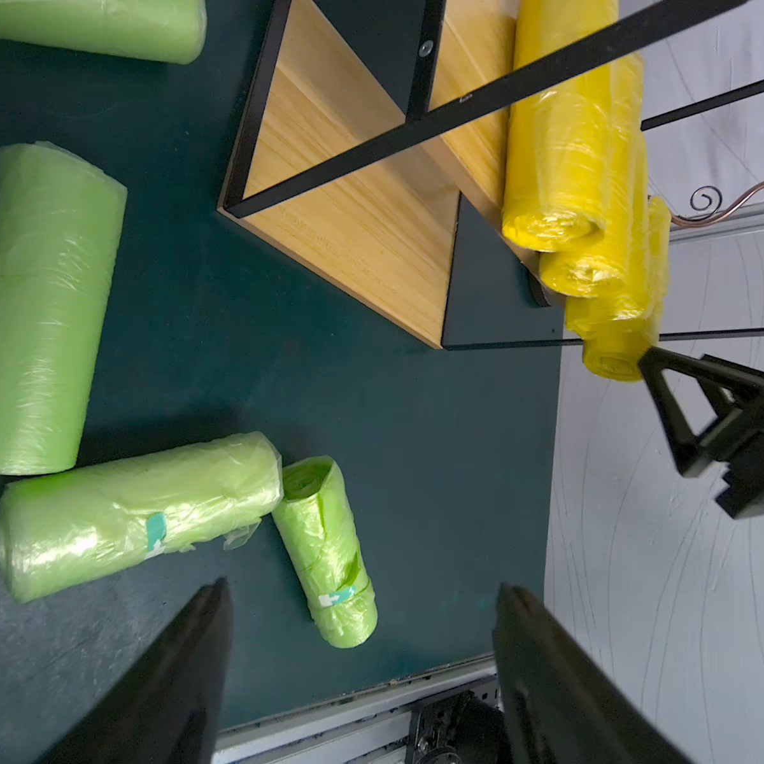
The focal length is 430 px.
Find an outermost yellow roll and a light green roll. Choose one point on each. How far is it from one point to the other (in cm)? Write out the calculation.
Outermost yellow roll: pixel (552, 211), depth ≈ 20.4 cm
Light green roll: pixel (81, 523), depth ≈ 19.8 cm
Gap in the image plane ≈ 26.0 cm
Depth gap = 20.4 - 19.8 = 0.6 cm
Straight-line distance = sqrt(gap in the image plane^2 + depth gap^2) = sqrt(26.0^2 + 0.6^2) = 26.0 cm
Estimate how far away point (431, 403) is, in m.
0.49
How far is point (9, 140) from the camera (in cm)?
21.5
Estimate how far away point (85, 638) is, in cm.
23.6
